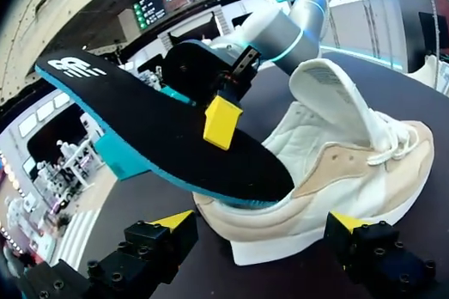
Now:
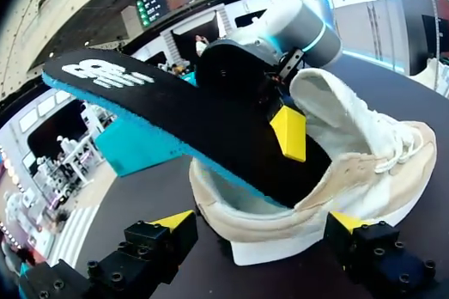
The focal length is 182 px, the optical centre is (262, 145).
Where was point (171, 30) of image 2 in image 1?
[168, 32]
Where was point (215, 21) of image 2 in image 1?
[212, 23]
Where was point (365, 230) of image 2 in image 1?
on the gripper
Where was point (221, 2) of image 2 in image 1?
[218, 3]
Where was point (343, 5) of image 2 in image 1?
[340, 4]
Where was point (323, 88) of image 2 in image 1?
moved
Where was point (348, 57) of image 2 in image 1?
[345, 56]
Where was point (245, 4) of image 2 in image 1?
[242, 5]
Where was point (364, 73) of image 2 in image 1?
[361, 72]
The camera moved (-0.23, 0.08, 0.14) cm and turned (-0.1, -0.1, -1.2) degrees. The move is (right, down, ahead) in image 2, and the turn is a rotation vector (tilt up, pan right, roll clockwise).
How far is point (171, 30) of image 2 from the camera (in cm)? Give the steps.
Match in image 1: (168, 32)
Lens distortion: too large to triangulate
Depth ≈ 527.3 cm
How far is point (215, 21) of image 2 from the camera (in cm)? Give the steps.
Match in image 1: (212, 23)
Lens distortion: too large to triangulate
Depth ≈ 536.9 cm
